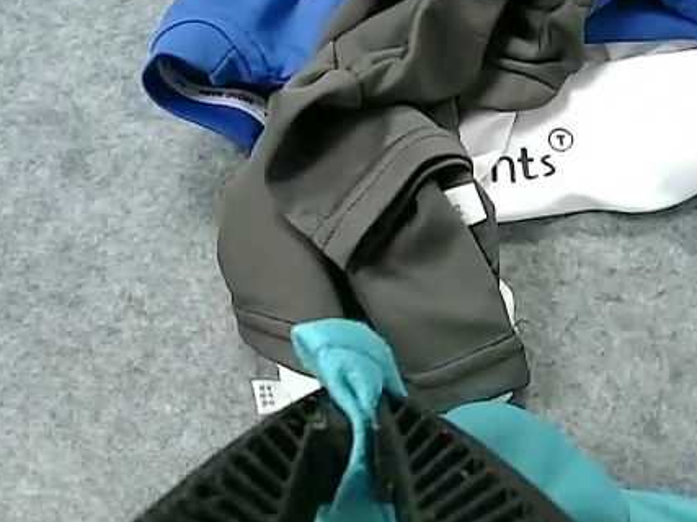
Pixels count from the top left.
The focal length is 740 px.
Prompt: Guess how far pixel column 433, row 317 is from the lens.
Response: I'd estimate 26.8 centimeters.

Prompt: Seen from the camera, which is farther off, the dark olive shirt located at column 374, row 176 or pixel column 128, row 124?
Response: Farther: pixel column 128, row 124

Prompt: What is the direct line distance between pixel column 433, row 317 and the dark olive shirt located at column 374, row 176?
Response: Straight line: 5.6 centimeters.

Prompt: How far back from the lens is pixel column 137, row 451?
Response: Looks like 31.1 centimeters.

